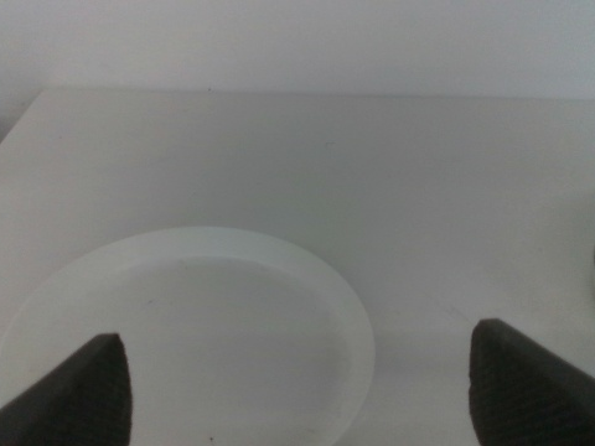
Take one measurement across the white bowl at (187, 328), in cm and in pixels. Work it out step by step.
Physical size ≈ 20.0 cm
Edges: (5, 336), (372, 336)
Apparent size = 372 − 5 = 367 px
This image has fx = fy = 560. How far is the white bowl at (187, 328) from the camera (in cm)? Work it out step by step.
Depth = focal length × physical size / apparent size = 560 × 20.0 / 367 = 30.5 cm
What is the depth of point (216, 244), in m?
0.384
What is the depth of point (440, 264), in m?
0.393
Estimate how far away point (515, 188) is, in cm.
48.7
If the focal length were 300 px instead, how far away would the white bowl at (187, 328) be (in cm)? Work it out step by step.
Depth = focal length × physical size / apparent size = 300 × 20.0 / 367 = 16.3 cm
